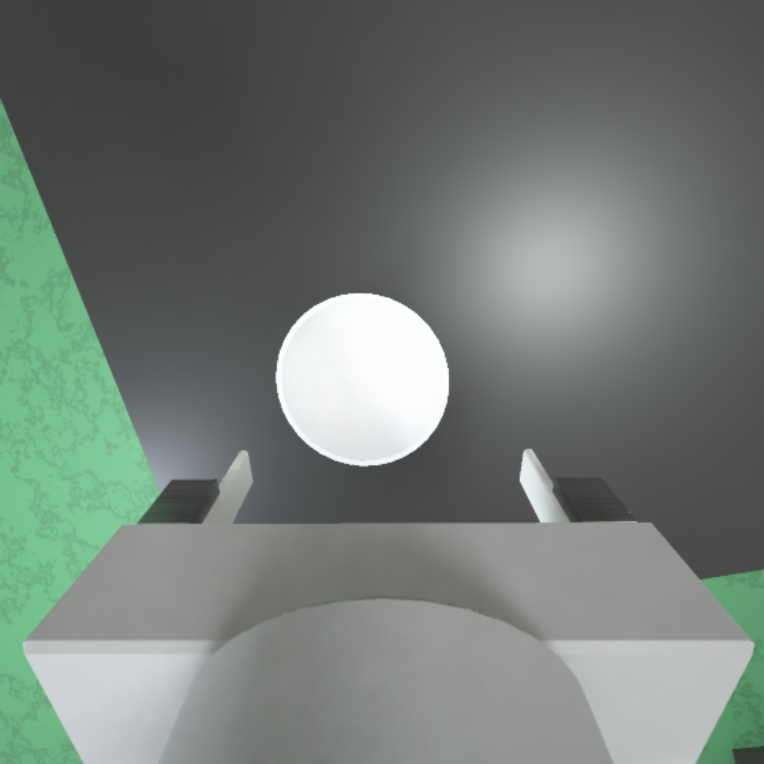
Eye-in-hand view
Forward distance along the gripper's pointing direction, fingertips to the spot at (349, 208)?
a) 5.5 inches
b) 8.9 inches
a
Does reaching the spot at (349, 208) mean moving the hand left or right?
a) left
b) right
a
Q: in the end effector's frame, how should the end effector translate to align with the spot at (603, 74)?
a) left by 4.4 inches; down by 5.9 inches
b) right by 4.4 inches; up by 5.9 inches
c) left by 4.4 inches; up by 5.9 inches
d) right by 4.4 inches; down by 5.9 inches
b
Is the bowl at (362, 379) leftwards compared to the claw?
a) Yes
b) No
a
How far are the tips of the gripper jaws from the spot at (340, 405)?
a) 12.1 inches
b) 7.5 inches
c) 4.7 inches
c
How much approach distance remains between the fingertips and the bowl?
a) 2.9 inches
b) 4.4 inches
b
